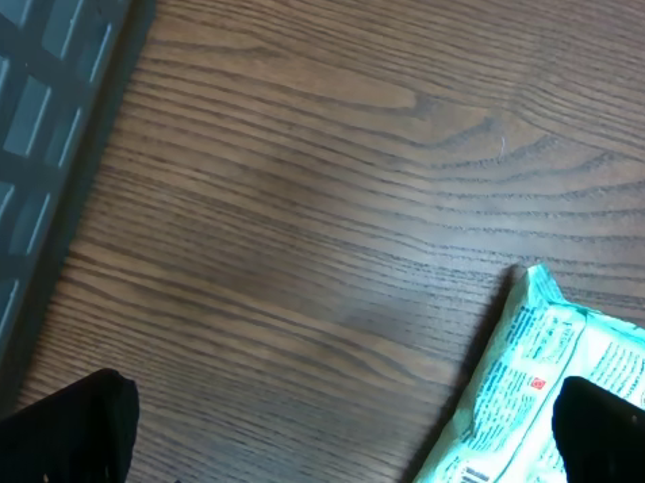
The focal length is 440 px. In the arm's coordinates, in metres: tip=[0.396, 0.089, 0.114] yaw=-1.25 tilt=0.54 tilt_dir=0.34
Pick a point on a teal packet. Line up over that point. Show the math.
Teal packet: at (557, 341)
Going straight down, the gripper lands at: (342, 331)
Error right in the picture ≈ 0.091 m
Error up in the picture ≈ 0.000 m
Picture right, in the arm's axes = (cos(yaw), sin(yaw)) = (cos(-1.25), sin(-1.25)) = (0.315, -0.949)
Picture up, in the arm's axes = (-sin(yaw), cos(yaw)) = (0.949, 0.315)
Move = error right × picture right + error up × picture up = 0.091 × (0.315, -0.949) + 0.000 × (0.949, 0.315) = (0.029, -0.086) m
Target = tip + move = (0.396, 0.089) + (0.029, -0.086) = (0.425, 0.003) m
Length of the move = √(0.029² + (-0.086)²) = 0.091 m
Lined up already (within 0.02 m)? 0.091 ≥ 0.02, so no
